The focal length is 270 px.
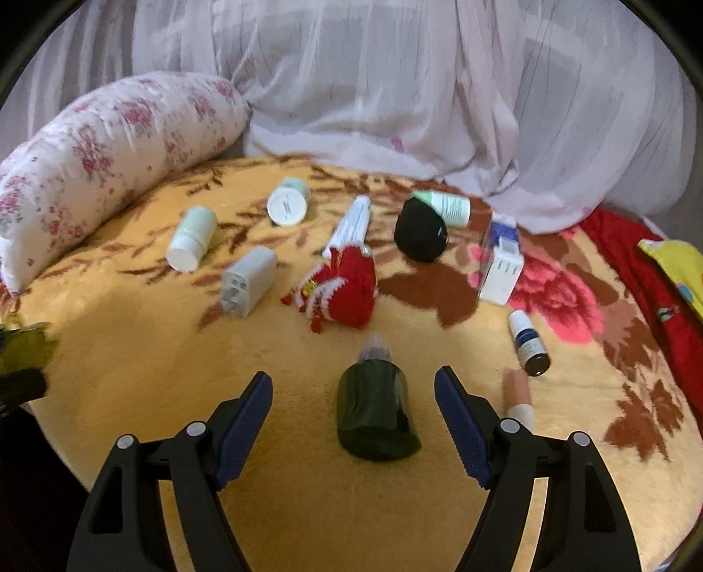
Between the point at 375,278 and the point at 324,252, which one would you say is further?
the point at 324,252

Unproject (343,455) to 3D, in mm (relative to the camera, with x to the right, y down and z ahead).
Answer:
(-5, 66, 107)

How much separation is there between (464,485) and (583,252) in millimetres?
481

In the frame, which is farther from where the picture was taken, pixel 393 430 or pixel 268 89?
pixel 268 89

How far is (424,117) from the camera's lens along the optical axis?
0.398m

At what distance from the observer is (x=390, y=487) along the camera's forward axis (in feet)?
0.314

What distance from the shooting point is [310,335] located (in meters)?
0.187

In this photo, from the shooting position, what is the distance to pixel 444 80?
1.079 ft

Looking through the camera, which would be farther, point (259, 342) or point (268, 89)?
point (268, 89)

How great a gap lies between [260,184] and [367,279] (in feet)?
1.133

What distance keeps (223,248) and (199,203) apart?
15.9 cm

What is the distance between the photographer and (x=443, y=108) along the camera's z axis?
1.214 ft

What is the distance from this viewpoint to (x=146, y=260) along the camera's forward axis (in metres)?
0.238

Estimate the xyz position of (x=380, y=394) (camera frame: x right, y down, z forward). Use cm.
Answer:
(1.2, 3.9, 11.4)

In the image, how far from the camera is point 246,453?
7.8 centimetres

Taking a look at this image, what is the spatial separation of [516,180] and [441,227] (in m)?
0.332

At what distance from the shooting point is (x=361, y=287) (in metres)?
0.190
